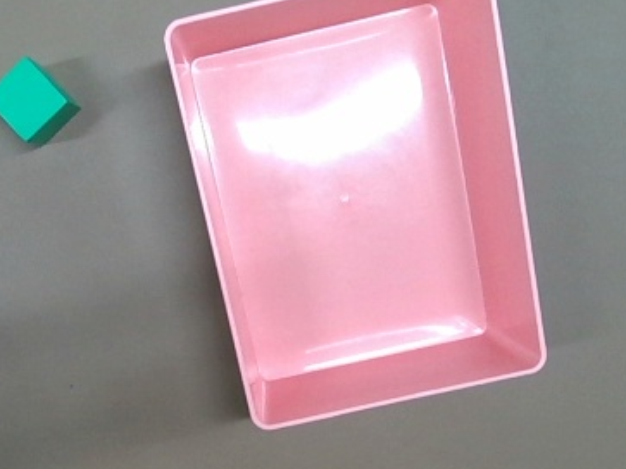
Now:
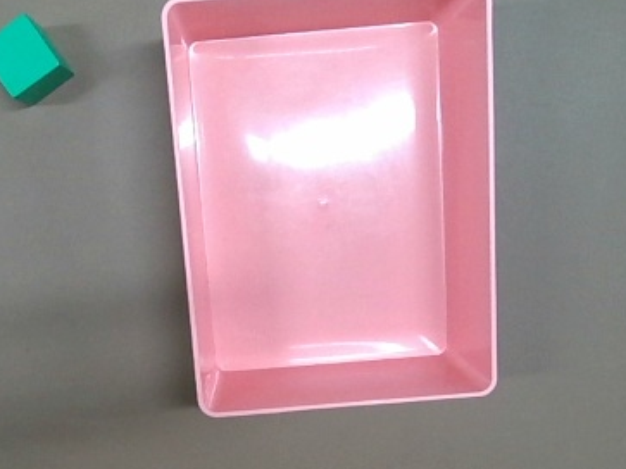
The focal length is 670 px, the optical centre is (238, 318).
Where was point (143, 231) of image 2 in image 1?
[171, 253]
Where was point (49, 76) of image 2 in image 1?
[57, 114]
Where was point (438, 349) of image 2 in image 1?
[480, 329]
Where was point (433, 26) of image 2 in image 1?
[433, 9]
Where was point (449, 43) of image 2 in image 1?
[451, 23]
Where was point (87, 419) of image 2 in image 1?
[139, 446]
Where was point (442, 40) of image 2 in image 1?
[443, 21]
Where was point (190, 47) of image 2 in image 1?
[192, 64]
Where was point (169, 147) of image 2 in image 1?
[186, 166]
